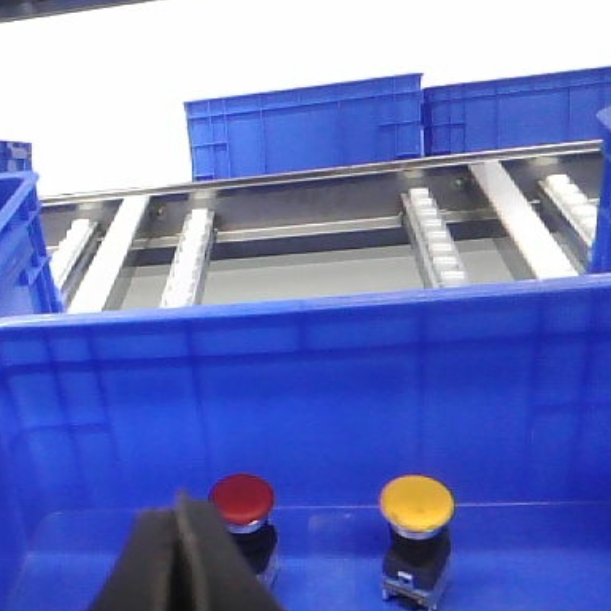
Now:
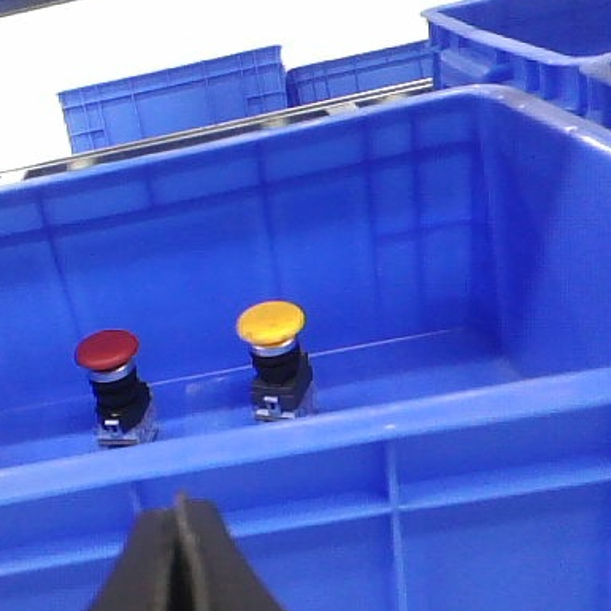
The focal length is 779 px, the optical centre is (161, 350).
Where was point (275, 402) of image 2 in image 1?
[409, 579]
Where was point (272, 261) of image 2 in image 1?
[418, 414]
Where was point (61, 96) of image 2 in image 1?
[187, 105]
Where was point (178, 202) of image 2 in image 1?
[330, 349]
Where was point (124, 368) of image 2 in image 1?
[257, 522]
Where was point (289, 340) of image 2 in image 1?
[434, 529]
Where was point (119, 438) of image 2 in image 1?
hidden
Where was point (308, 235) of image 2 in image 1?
[461, 395]
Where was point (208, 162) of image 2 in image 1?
[368, 316]
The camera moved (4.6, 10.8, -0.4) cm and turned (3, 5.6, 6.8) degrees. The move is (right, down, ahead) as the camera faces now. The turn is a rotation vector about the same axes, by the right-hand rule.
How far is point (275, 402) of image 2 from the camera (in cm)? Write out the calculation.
Match in image 1: (409, 579)
Lens distortion: small
Without the rotation = (409, 579) rotated by (-3, -5.6, -6.8) degrees = (358, 591)
Shift in y = 591 − 402 = 189 px
Pixels from centre = 591 − 350 = 241 px
Depth = (focal length × move down − pixels from centre × move ahead) ÷ shift = (779 × 10.8 − 241 × (-0.4)) ÷ 189 = (8413.2 − (-96.4)) ÷ 189 = 8509.6 ÷ 189 = 45.0 cm
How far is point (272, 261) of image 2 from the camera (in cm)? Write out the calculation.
Match in image 1: (418, 414)
Lens distortion: small
Without the rotation = (418, 414) rotated by (-3, -5.6, -6.8) degrees = (345, 427)
Shift in y = 427 − 261 = 166 px
Pixels from centre = 427 − 350 = 77 px
Depth = (focal length × move down − pixels from centre × move ahead) ÷ shift = (779 × 10.8 − 77 × (-0.4)) ÷ 166 = (8413.2 − (-30.8)) ÷ 166 = 8444 ÷ 166 = 50.9 cm
